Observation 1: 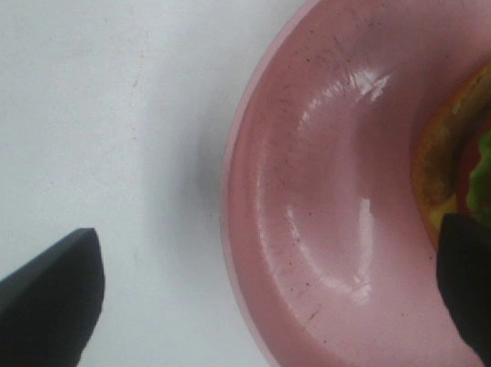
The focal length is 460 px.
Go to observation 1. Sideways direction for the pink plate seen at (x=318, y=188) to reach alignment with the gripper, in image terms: left.
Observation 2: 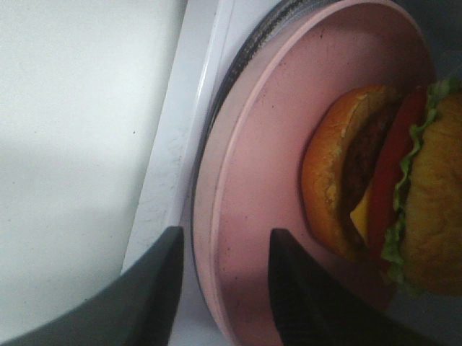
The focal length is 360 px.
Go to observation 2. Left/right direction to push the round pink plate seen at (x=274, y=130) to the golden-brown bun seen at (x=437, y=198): right.
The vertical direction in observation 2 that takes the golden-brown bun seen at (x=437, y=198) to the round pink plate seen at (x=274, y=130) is up.
